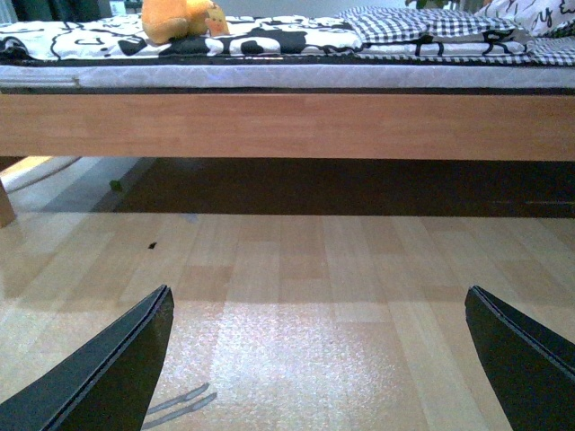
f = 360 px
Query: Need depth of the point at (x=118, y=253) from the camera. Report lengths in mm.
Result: Somewhere near 1040 millimetres.
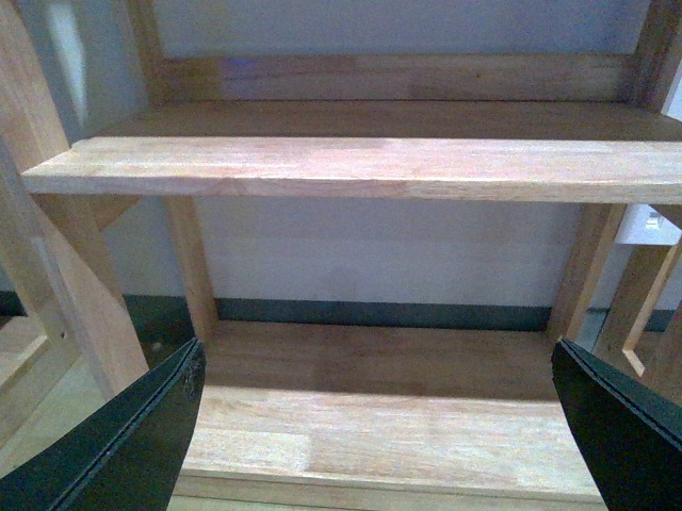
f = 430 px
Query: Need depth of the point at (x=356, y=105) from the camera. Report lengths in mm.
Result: Somewhere near 527 millimetres.
